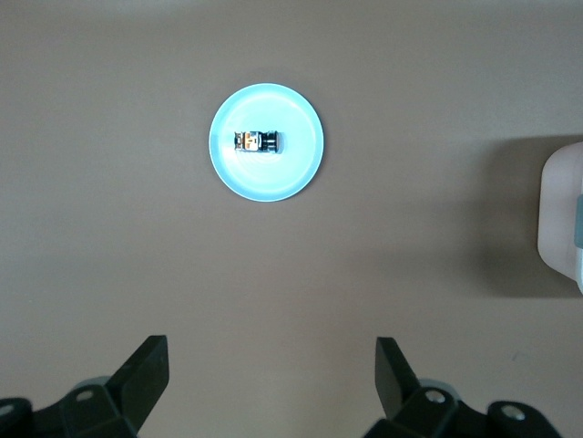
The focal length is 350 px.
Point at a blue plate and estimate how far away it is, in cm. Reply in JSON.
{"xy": [264, 177], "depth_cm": 58.3}
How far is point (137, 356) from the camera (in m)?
0.131
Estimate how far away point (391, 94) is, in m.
0.552
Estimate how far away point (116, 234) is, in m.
0.629
